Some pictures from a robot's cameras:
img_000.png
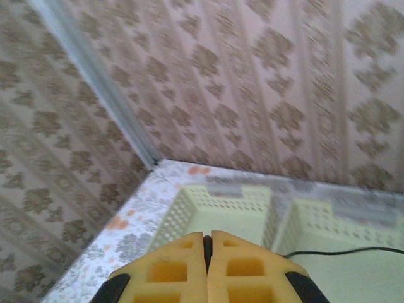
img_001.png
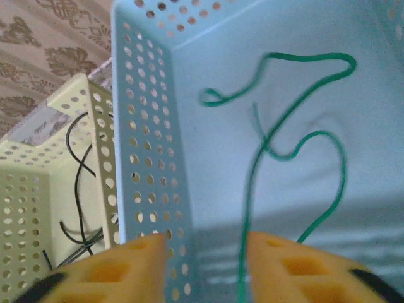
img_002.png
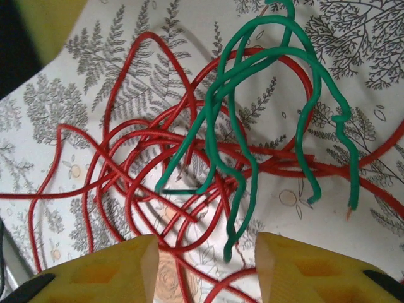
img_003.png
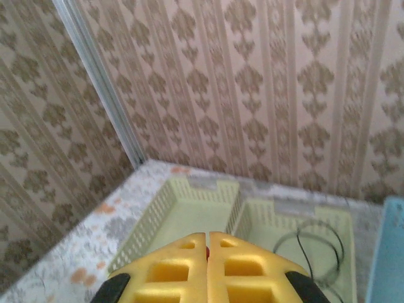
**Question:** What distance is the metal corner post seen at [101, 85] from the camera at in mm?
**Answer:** ~795 mm.

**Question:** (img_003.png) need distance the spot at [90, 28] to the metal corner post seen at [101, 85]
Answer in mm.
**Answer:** ~168 mm.

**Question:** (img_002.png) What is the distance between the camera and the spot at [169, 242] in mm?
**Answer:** ~149 mm.

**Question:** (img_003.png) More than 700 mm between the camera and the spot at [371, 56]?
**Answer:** No.

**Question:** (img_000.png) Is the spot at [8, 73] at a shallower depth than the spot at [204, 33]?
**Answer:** No.

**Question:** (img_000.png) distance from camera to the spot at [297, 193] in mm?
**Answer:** ~529 mm.

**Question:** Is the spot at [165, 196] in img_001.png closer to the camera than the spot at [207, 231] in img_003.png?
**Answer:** Yes.

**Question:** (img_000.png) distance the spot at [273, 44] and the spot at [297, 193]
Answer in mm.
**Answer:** ~308 mm.

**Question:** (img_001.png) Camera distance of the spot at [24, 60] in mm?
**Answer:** ~345 mm.

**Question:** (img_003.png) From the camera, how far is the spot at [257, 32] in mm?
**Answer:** ~491 mm.

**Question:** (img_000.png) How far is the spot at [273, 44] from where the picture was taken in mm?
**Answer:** ~396 mm.

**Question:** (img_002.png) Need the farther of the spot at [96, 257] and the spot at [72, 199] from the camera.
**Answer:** The spot at [72, 199].

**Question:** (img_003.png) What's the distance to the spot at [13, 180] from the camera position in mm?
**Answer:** ~640 mm.

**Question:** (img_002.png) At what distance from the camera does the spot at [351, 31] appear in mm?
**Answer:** ~106 mm.

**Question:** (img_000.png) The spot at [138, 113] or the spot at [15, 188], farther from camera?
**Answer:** The spot at [138, 113].

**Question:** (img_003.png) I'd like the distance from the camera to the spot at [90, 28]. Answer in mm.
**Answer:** ~709 mm.

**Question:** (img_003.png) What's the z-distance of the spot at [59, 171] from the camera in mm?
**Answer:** ~739 mm.

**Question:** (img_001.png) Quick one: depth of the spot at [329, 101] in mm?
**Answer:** ~194 mm.

